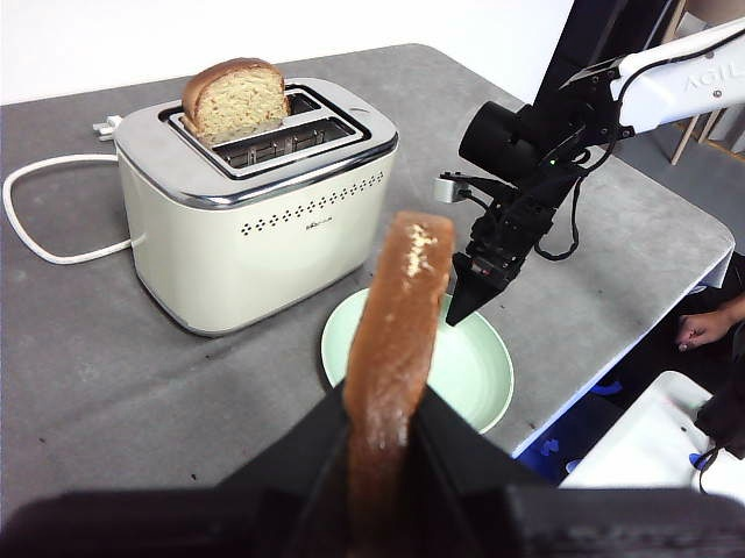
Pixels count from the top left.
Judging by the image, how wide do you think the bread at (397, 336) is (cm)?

1.6

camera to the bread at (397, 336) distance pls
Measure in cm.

10.3

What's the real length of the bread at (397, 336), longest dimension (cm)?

6.8

